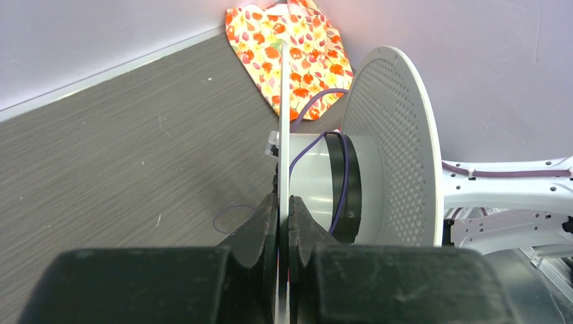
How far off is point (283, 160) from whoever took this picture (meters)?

0.122 m

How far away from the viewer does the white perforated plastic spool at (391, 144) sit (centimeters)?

16.5 cm

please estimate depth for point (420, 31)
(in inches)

28.3 in

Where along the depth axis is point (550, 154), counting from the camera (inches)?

25.9 in

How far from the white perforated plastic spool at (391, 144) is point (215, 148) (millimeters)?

529 mm

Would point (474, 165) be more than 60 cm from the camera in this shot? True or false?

false

